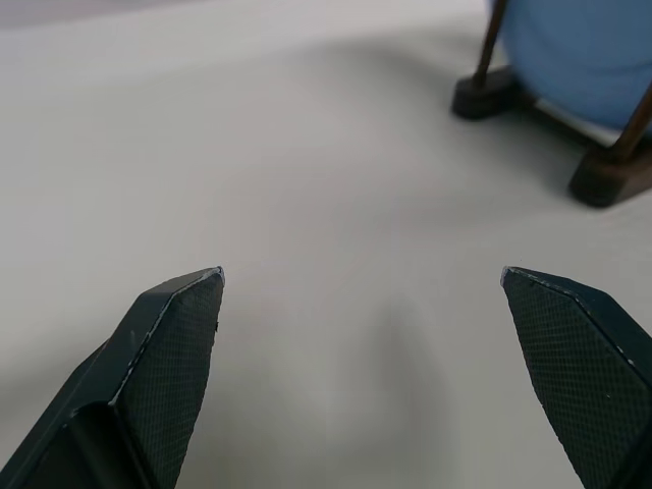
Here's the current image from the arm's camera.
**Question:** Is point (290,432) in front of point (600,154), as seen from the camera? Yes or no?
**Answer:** yes

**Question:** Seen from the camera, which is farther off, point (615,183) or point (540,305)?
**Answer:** point (615,183)

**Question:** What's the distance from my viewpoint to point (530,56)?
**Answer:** 0.207 meters

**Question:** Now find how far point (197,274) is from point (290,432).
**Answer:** 0.050 meters

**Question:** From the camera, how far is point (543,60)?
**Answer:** 0.201 meters

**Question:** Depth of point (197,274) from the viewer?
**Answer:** 0.094 meters

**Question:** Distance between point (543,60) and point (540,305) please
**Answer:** 0.170 meters

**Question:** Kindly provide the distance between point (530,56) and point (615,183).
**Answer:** 0.079 meters

